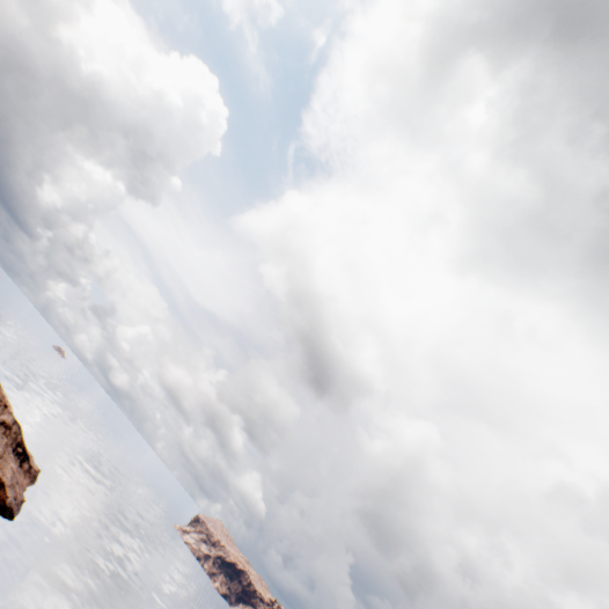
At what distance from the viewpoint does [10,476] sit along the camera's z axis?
53197 millimetres

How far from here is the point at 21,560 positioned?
46.9 m

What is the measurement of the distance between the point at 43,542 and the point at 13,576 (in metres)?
13.2

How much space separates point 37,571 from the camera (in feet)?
159

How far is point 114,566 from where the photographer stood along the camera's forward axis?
239ft

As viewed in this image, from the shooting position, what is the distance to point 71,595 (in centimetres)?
5162

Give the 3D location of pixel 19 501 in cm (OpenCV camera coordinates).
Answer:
(-4394, 3034, 5533)

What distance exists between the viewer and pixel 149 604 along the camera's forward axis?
7538 cm

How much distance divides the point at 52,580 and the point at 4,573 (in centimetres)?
1046

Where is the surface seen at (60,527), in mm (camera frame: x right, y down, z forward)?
(-43355, 39539, 64131)

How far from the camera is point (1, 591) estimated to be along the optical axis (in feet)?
131

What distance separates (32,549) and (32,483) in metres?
18.8

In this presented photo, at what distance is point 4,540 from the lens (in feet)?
153

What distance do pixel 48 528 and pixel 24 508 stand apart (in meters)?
5.37

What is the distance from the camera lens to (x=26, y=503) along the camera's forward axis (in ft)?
194

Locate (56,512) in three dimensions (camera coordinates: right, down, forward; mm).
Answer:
(-46026, 38418, 66792)
